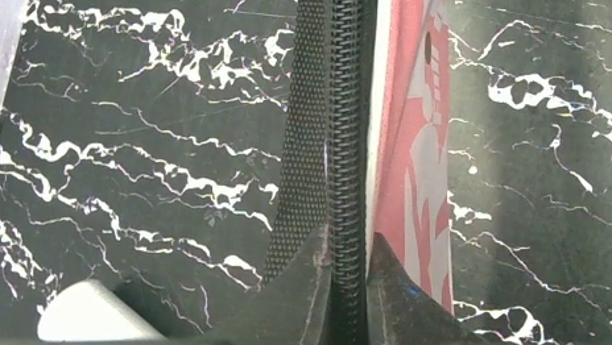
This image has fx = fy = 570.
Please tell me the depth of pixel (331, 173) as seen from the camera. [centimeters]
10.4 cm
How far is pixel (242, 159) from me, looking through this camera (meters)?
0.487 m
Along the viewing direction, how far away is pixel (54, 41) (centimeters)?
60.6 cm
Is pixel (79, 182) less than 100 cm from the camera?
yes
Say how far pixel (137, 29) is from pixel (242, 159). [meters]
0.175 m
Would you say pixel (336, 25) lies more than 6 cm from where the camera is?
yes
